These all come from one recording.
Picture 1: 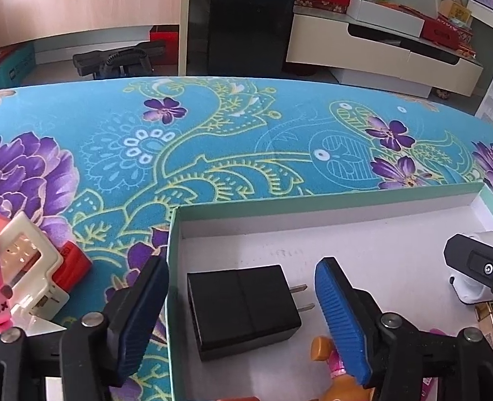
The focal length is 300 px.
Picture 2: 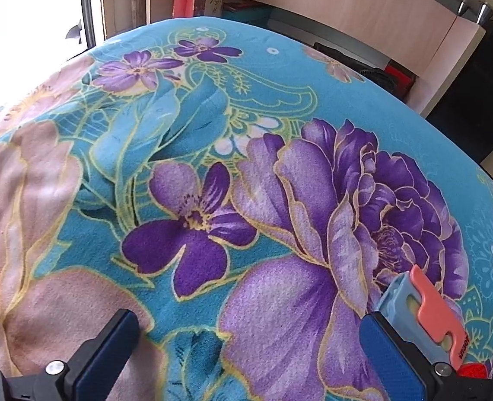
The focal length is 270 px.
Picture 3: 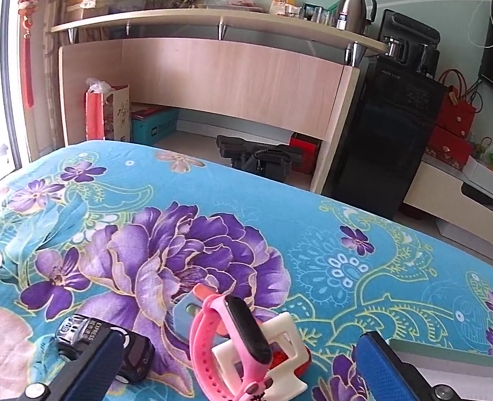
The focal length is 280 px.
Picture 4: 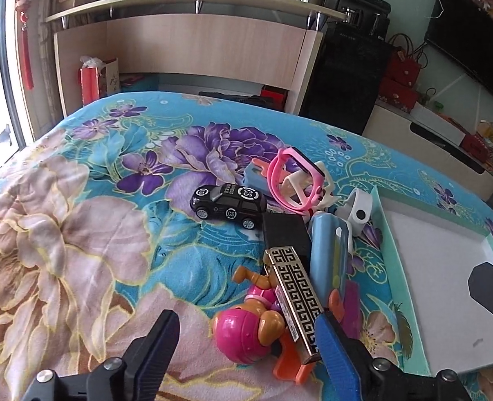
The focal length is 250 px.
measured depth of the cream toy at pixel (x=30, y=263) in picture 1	12.6 centimetres
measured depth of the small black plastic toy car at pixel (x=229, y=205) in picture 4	22.6 centimetres
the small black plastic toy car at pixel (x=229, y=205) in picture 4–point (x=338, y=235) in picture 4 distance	9.9 centimetres
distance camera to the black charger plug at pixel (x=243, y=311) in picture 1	13.7 centimetres
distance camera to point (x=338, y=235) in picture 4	18.4 centimetres
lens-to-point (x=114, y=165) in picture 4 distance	26.5 centimetres
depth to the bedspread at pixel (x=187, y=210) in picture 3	30.8 centimetres
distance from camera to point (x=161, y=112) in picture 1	27.6 centimetres
